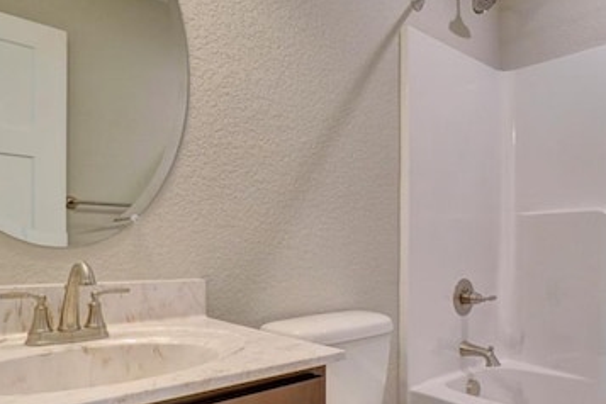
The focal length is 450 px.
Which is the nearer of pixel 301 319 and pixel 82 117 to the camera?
pixel 82 117

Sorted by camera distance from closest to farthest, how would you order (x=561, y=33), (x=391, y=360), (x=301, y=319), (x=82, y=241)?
(x=82, y=241) < (x=301, y=319) < (x=391, y=360) < (x=561, y=33)

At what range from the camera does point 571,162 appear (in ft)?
6.86

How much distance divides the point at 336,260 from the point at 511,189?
3.96ft

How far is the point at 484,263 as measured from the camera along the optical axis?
215cm

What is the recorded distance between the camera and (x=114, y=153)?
1189 mm

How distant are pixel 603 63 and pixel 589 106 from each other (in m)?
0.19

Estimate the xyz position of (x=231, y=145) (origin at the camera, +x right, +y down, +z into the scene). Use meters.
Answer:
(-0.20, -0.16, 1.36)

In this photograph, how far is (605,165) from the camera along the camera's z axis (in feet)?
6.51

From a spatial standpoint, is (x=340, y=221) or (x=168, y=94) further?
(x=340, y=221)

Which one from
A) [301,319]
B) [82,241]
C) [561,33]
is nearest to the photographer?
[82,241]

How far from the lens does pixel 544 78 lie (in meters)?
2.24

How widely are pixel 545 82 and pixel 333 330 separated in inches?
68.7

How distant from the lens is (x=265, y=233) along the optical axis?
55.7 inches

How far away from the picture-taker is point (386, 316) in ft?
5.14

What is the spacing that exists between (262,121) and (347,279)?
628mm

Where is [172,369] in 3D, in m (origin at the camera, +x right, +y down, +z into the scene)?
(-0.27, 0.36, 0.93)

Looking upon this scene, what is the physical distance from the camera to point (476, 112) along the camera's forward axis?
2195 mm

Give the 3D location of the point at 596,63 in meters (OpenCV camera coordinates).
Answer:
(1.35, -0.62, 2.07)

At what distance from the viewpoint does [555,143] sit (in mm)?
2150

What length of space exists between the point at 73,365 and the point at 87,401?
0.38 meters

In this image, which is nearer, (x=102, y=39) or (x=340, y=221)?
(x=102, y=39)

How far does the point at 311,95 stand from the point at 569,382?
169cm
